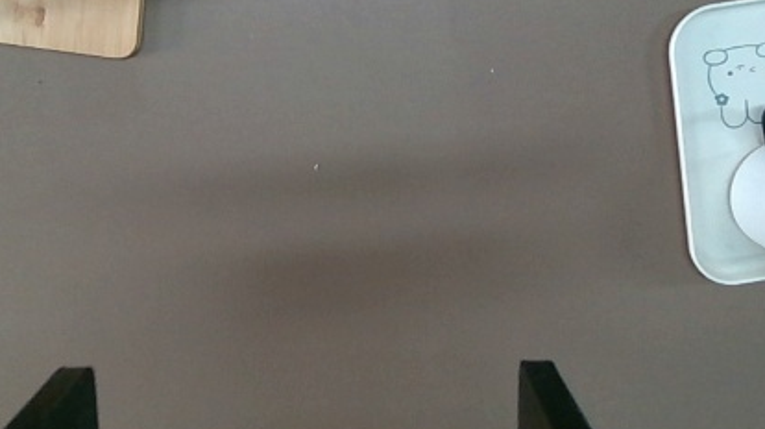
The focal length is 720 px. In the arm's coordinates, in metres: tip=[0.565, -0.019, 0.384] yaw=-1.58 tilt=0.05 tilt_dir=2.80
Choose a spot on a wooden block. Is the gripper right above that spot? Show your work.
Wooden block: at (78, 0)
Spot straight below the gripper: (352, 121)
Gap right in the image: about -0.202 m
Gap up in the image: about 0.096 m
Image right, in the arm's axes = (cos(yaw), sin(yaw)) = (cos(-1.58), sin(-1.58)) = (-0.009, -1.000)
Image up, in the arm's axes = (-sin(yaw), cos(yaw)) = (1.000, -0.009)
Move = gap right * image right + gap up * image up = -0.202 * (-0.009, -1.000) + 0.096 * (1.000, -0.009) = (0.098, 0.201) m
Goal = tip + move = (0.565, -0.019) + (0.098, 0.201) = (0.663, 0.182) m
Length of the move = sqrt(0.098^2 + 0.201^2) = 0.224 m
Lined up (within 0.02 m)? 0.224 >= 0.02, so no
